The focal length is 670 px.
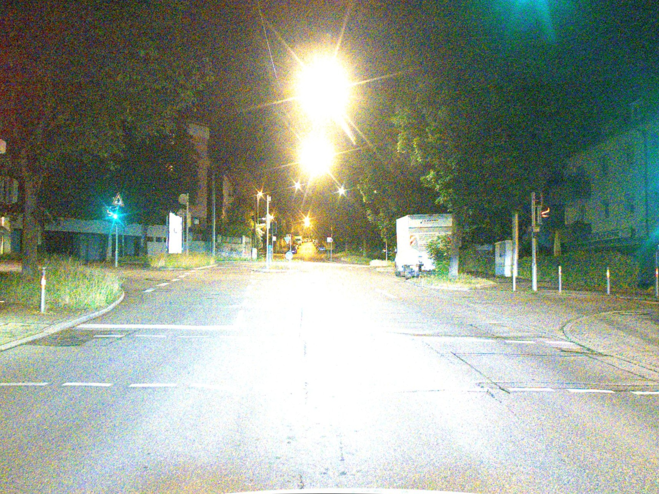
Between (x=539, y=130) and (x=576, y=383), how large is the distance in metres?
19.2

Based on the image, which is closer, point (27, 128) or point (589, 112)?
point (27, 128)

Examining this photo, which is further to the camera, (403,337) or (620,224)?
(620,224)

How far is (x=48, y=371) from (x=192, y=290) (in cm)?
1407

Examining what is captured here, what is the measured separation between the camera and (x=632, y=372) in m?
8.60

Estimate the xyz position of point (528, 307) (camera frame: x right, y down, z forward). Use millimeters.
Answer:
(5153, 1498, 17293)

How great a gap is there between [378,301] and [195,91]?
800cm

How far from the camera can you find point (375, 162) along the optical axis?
46.2m

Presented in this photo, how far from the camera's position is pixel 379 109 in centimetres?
4276

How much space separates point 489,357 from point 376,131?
3392 cm

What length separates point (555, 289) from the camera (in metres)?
23.9

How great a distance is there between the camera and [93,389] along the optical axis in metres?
7.14

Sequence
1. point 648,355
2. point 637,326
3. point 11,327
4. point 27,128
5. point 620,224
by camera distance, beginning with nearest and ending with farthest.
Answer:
point 648,355
point 11,327
point 637,326
point 27,128
point 620,224

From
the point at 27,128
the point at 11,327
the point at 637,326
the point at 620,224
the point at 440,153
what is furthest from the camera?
the point at 620,224

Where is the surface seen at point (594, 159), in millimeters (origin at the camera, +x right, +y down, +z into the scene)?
(17353, -5453, 43650)

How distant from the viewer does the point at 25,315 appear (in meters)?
13.1

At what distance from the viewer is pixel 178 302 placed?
1791 centimetres

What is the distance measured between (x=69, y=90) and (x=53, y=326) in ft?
24.1

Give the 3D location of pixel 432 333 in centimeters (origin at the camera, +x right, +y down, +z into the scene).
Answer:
(189, 152, 1225)

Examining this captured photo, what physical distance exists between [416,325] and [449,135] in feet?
45.7

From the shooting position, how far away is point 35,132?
16.9 meters

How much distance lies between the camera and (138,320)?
13.6 m

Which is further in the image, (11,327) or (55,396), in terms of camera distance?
(11,327)
